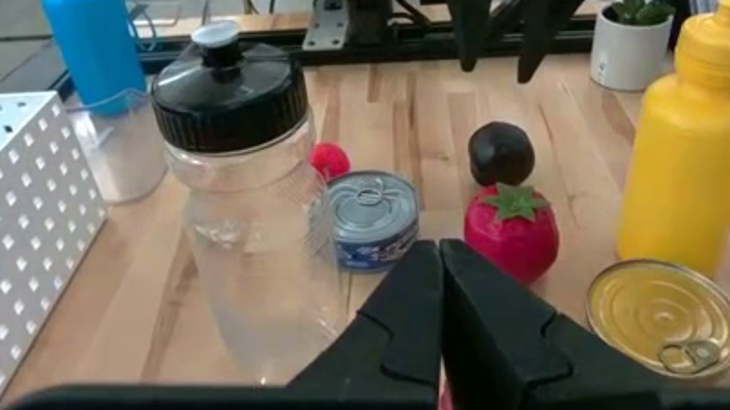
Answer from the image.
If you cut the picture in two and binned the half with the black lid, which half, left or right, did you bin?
left
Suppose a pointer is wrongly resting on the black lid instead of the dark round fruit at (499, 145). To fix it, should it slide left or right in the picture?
right
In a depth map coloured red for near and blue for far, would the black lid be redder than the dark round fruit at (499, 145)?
yes
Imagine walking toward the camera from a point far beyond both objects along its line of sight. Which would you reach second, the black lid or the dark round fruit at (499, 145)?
the black lid
